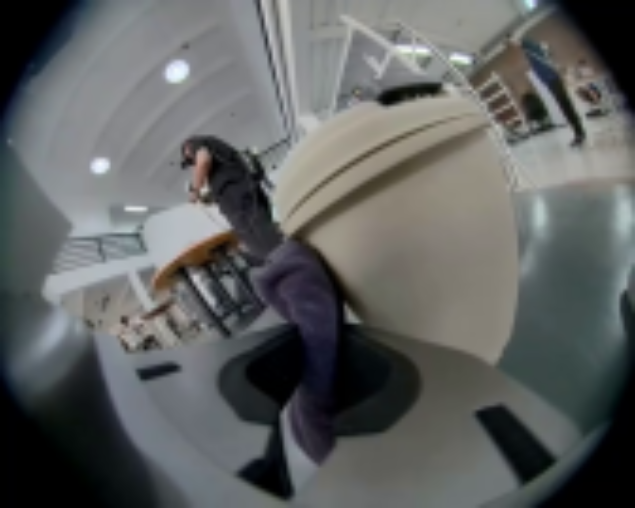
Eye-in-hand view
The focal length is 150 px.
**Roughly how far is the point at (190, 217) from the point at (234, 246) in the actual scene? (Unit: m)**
3.06

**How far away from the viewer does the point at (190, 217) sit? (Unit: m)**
3.21

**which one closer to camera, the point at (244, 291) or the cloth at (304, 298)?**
cloth at (304, 298)

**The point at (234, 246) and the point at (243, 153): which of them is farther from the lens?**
point at (234, 246)

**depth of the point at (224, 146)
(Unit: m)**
0.90

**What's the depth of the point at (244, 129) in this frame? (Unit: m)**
4.65

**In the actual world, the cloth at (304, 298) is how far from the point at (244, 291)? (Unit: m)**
1.42

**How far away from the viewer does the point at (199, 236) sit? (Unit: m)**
3.25

